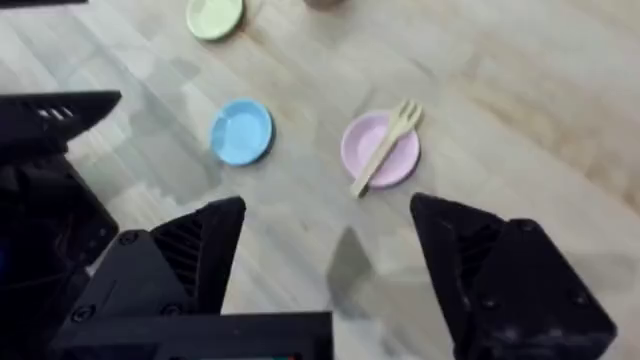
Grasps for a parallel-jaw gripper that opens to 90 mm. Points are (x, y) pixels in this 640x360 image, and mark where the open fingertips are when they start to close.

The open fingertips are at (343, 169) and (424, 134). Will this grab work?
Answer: Yes

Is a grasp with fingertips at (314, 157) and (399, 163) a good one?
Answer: No

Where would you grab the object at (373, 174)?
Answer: [[360, 113], [400, 187]]

